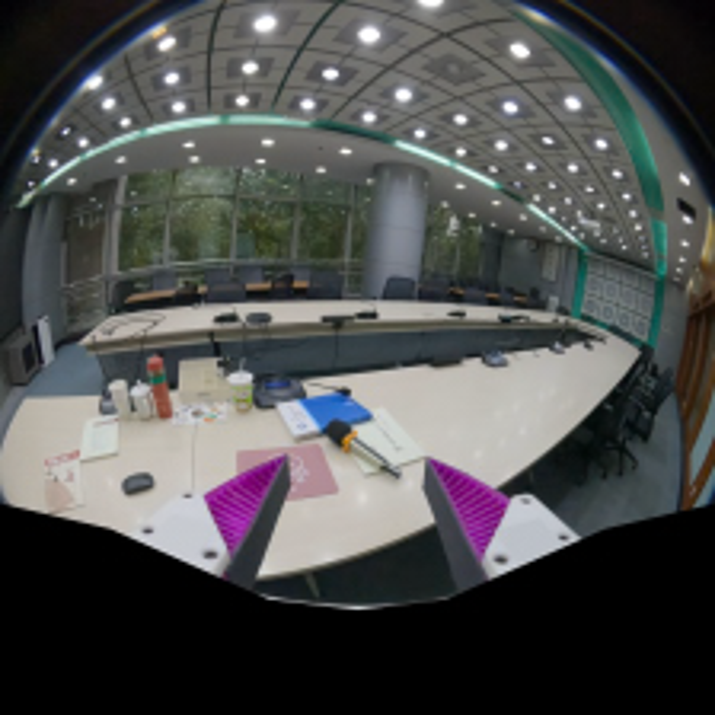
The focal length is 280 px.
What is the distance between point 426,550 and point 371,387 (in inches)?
43.18

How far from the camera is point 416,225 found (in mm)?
4208

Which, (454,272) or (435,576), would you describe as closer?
(435,576)

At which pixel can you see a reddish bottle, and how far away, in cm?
(164,397), 80.1 cm

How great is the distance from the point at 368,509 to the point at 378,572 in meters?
1.020

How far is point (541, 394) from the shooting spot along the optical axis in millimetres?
1291

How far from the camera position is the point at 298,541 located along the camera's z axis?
0.503 m

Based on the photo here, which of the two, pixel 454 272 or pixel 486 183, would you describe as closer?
pixel 486 183

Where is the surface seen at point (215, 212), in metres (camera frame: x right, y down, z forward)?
(-2.786, -2.821, 4.401)

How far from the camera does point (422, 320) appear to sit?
8.671ft

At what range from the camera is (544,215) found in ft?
16.432

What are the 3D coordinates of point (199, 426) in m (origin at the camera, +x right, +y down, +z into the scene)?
(-0.544, 0.239, 0.827)

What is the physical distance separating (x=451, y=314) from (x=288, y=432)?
2600 mm

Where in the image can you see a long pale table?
[480,410]

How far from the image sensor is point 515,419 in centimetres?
103.9

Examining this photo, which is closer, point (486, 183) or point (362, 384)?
point (362, 384)

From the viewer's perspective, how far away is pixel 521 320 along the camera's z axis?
11.536ft

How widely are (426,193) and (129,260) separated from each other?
5.710m

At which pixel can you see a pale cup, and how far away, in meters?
[237,391], 0.897 meters

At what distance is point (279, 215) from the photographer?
16.757ft

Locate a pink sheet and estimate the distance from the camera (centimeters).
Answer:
(311, 474), 71.0 centimeters
